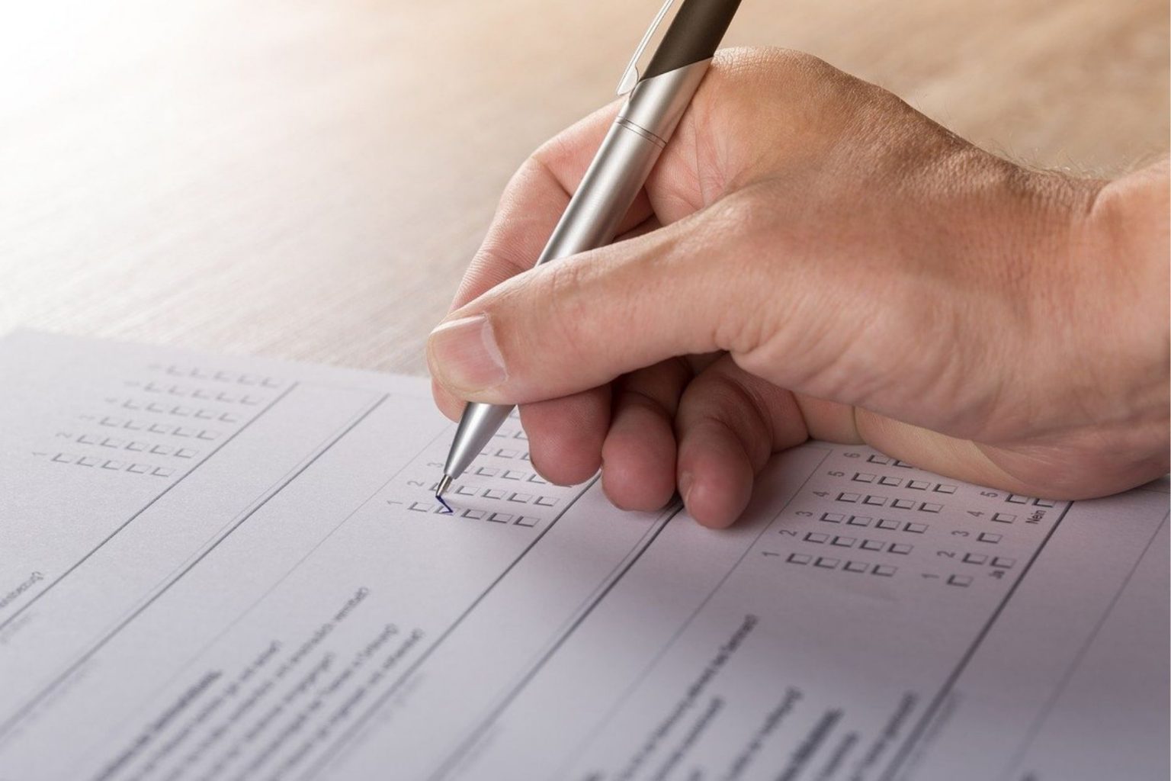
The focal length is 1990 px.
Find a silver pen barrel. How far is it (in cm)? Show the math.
Position in the image: (595, 213)
Endpoints: (437, 491), (694, 62)
Span in the image = sqrt((694 - 437)^2 + (491 - 62)^2) = 500 px
True span: about 9.3 cm
Distance from the camera = focal length * true span / span in the image = 1990 * 9.3 / 500 = 37.0 cm
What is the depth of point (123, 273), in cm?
47.6
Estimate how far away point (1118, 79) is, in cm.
51.6
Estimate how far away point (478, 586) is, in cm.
32.7
